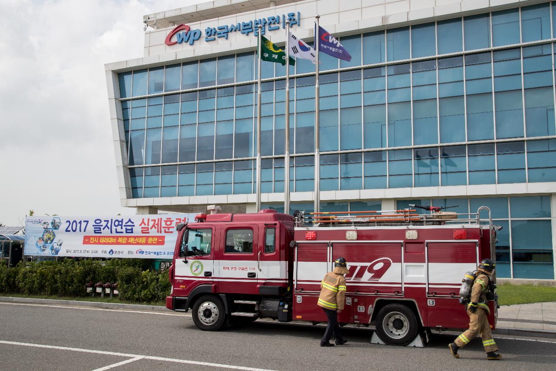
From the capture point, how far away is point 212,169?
29.7 metres

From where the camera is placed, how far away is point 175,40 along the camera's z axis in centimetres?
3131

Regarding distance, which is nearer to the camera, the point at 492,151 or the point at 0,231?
the point at 492,151

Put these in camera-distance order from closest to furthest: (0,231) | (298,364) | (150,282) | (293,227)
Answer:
(298,364) → (293,227) → (150,282) → (0,231)

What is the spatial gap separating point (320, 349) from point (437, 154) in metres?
17.7

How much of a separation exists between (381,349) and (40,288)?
13.2 metres

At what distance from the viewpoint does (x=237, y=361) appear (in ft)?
26.0

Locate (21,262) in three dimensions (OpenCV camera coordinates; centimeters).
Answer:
(-990, 296, 1916)

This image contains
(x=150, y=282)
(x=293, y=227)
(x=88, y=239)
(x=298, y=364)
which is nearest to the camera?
(x=298, y=364)

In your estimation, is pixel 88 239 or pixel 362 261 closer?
pixel 362 261

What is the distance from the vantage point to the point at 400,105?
25469 millimetres

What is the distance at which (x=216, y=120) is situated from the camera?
2969 cm

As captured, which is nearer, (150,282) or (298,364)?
(298,364)

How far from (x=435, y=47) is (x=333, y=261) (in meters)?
18.4

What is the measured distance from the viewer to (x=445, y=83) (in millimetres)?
24641

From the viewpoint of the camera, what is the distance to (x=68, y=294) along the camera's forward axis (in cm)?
1709

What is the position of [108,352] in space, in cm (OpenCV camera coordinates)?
(-290, 286, 846)

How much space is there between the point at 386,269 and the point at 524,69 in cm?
1811

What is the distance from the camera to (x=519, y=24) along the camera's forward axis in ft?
77.1

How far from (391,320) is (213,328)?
386 cm

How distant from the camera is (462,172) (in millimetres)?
24016

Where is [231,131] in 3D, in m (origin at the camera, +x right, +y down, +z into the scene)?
(-2.73, -3.21, 29.25)

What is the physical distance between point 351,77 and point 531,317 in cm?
1672
